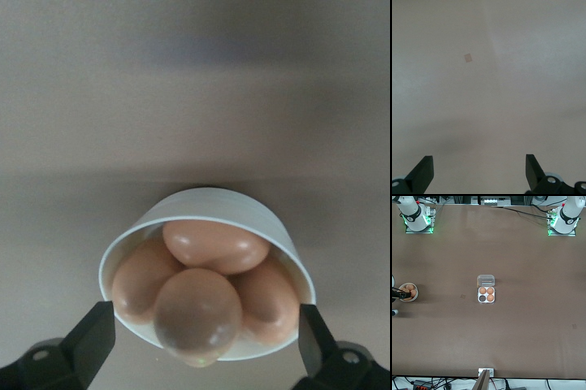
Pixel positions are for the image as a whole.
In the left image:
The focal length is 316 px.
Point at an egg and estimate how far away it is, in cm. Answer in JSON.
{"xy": [197, 315], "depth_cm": 14.1}
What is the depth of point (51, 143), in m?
0.18
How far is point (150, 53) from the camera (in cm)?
14.7
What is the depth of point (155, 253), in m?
0.17
